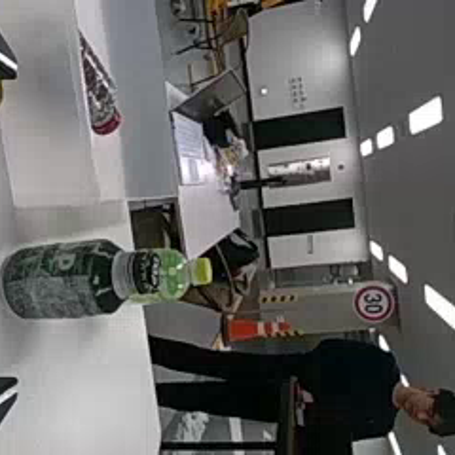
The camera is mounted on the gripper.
**Question:** Can I get the width of the bottle near (x=65, y=279)?
**Answer:** 2.5in.

**Question:** How long is it, the bottle near (x=65, y=279)?
**Answer:** 8.5in.

